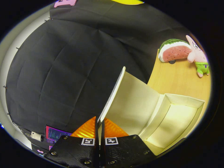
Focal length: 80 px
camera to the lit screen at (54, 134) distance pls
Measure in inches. Its depth is about 17.6 inches.
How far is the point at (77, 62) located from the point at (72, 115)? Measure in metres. roughly 0.607 metres
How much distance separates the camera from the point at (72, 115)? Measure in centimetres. Its depth is about 63.6 centimetres.
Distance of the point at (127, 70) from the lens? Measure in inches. That's 32.6 inches.
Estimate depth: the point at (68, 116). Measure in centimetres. Roughly 61.8 centimetres.
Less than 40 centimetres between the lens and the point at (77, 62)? no
